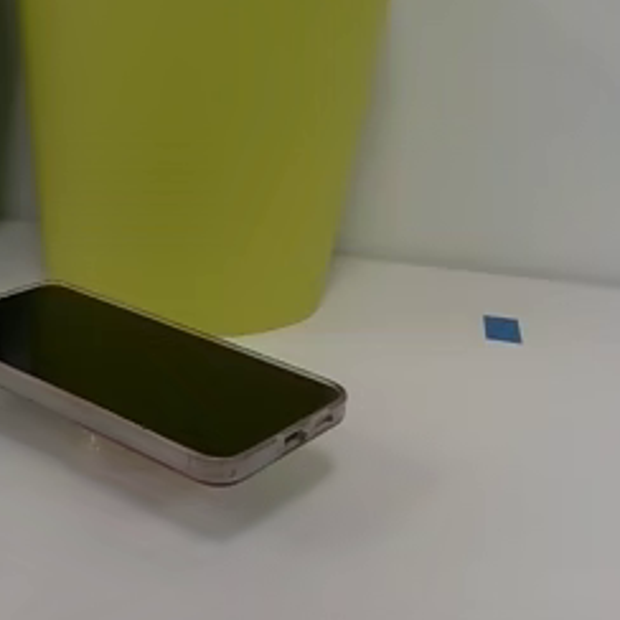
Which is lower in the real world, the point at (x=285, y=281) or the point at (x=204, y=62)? The point at (x=285, y=281) is lower.
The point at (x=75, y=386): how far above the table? It's 3.8 centimeters up.
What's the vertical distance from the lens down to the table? The camera is at 19.1 centimeters.
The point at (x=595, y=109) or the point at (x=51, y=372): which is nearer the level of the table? The point at (x=51, y=372) is lower.
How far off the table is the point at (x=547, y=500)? Its height is 0.0 centimeters.
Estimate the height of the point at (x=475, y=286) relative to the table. It's 0.0 centimeters up.
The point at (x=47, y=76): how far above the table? Its height is 12.0 centimeters.
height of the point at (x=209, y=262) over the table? Its height is 3.8 centimeters.
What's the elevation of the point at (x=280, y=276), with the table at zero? Its height is 2.7 centimeters.
